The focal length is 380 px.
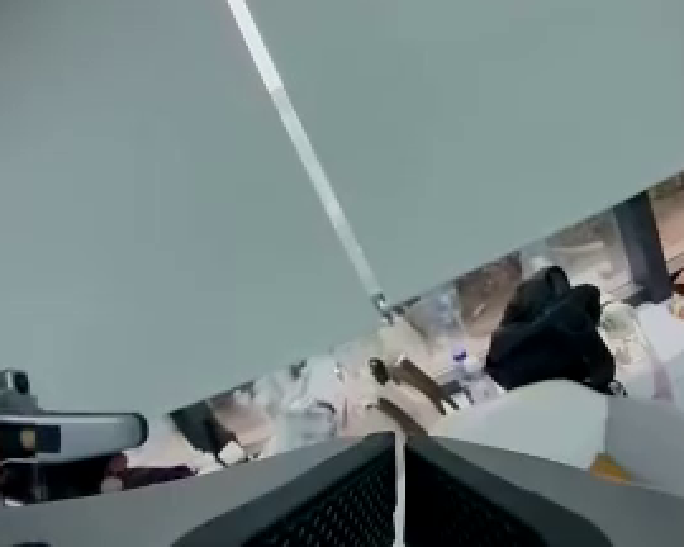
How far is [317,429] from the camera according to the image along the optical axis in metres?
0.986

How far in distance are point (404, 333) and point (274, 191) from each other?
2.294ft

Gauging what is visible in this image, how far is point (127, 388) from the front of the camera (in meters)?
1.224

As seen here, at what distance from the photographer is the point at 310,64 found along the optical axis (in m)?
0.895

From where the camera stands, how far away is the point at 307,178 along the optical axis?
972 millimetres

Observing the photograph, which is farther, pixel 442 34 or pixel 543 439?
pixel 442 34

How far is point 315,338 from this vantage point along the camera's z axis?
108.6cm

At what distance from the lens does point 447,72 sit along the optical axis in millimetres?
856

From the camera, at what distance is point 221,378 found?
3.809 feet

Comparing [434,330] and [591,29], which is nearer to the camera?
[591,29]

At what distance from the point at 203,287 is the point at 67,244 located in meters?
0.500

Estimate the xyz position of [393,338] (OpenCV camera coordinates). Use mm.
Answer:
(184, 236, 1362)

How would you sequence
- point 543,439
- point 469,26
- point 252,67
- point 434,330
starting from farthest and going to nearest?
point 434,330, point 252,67, point 469,26, point 543,439

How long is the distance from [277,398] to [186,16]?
1.436m

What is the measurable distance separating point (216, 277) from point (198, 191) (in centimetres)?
24.2

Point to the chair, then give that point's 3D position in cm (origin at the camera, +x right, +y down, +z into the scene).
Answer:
(601,424), at (55.7, 34.6, 69.4)

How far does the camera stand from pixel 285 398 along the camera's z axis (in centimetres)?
162.9

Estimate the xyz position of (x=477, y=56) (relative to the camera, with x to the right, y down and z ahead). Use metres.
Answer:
(0.332, -0.552, 0.834)
